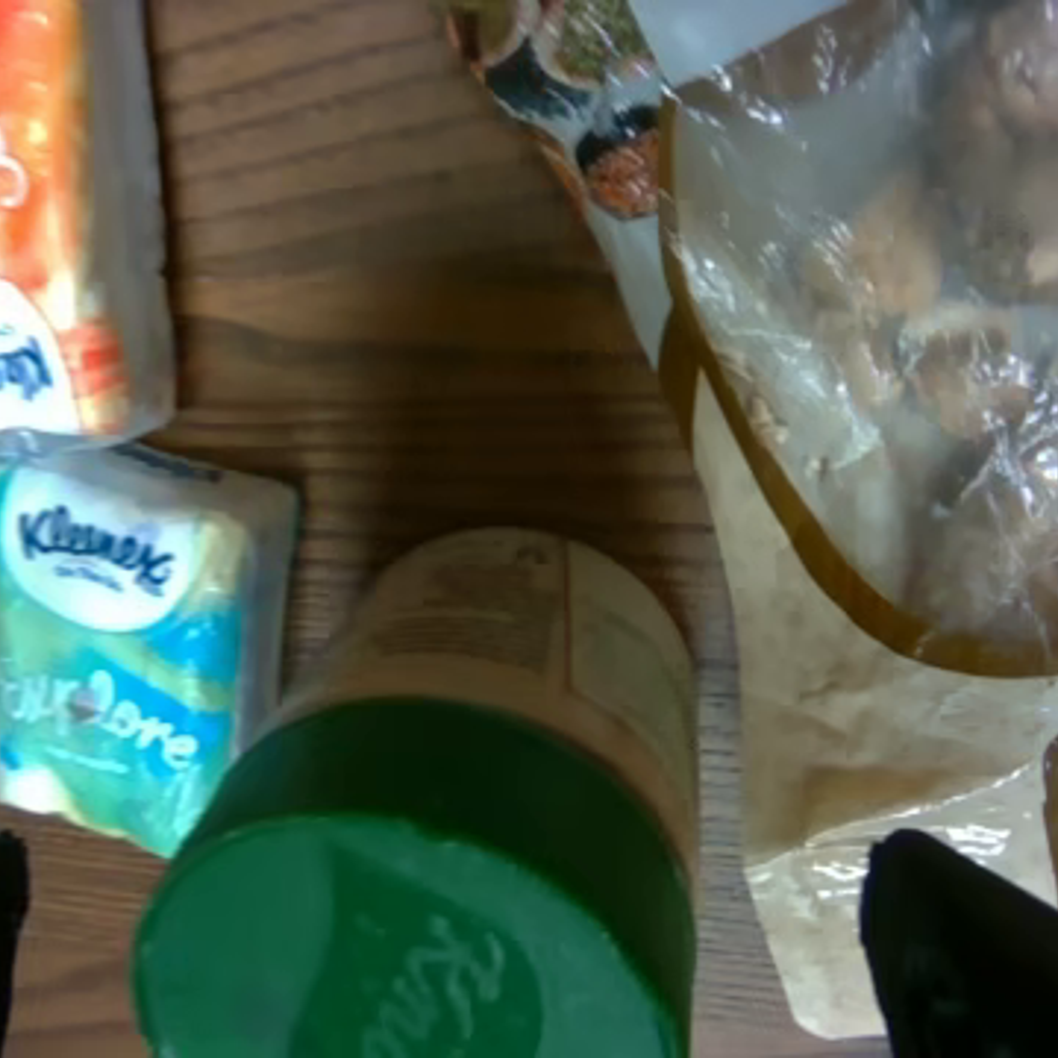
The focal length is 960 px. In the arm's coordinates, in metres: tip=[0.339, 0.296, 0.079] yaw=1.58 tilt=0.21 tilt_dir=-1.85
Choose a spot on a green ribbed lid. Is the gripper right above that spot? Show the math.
Green ribbed lid: pixel (421, 906)
Spot straight below the gripper: (460, 874)
Error right in the picture ≈ -0.004 m
Error up in the picture ≈ -0.004 m
Picture right, in the arm's axes = (cos(yaw), sin(yaw)) = (cos(1.58), sin(1.58)) = (-0.009, 1.000)
Picture up, in the arm's axes = (-sin(yaw), cos(yaw)) = (-1.000, -0.009)
Move = error right × picture right + error up × picture up = -0.004 × (-0.009, 1.000) + (-0.004) × (-1.000, -0.009) = (0.004, -0.004) m
Goal = tip + move = (0.339, 0.296) + (0.004, -0.004) = (0.343, 0.292) m
Distance to move = √(0.004² + (-0.004)²) = 0.006 m
Lined up (within 0.02 m)? 0.006 < 0.02, so yes
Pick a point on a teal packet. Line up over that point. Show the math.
Teal packet: pixel (133, 539)
Spot straight below the gripper: (460, 874)
Error right in the picture ≈ -0.069 m
Error up in the picture ≈ 0.007 m
Picture right, in the arm's axes = (cos(yaw), sin(yaw)) = (cos(1.58), sin(1.58)) = (-0.009, 1.000)
Picture up, in the arm's axes = (-sin(yaw), cos(yaw)) = (-1.000, -0.009)
Move = error right × picture right + error up × picture up = -0.069 × (-0.009, 1.000) + 0.007 × (-1.000, -0.009) = (-0.006, -0.069) m
Goal = tip + move = (0.339, 0.296) + (-0.006, -0.069) = (0.333, 0.227) m
Distance to move = √((-0.006)² + (-0.069)²) = 0.069 m
Lined up to begin with (within 0.02 m)? 0.069 ≥ 0.02, so no
